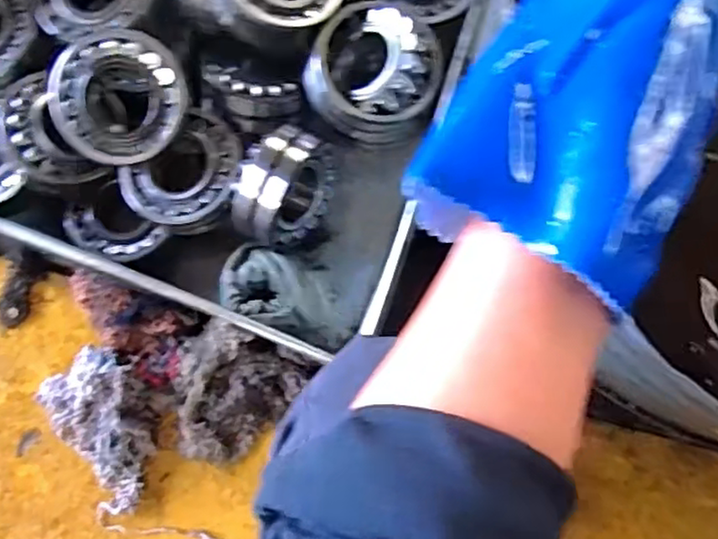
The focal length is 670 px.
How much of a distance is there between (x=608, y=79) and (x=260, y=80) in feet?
1.421

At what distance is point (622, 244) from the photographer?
0.259 meters

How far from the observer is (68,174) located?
1.871ft

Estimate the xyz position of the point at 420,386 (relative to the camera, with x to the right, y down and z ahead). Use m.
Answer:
(0.023, 0.046, 0.274)

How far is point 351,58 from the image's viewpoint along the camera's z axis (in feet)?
2.034

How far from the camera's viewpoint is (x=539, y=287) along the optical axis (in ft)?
0.858

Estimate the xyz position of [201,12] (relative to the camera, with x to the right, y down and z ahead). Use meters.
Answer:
(-0.145, -0.234, 0.589)

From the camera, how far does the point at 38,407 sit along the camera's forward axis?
2.468 ft

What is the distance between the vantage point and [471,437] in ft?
0.807

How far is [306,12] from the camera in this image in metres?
0.576

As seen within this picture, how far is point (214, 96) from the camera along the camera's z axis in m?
0.610

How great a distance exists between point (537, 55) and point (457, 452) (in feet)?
0.479

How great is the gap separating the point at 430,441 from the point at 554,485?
0.055 meters

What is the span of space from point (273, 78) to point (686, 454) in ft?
1.961

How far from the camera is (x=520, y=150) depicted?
0.259m

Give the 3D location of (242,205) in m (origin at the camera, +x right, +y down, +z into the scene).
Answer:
(-0.106, -0.057, 0.582)

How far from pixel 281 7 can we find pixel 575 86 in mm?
376
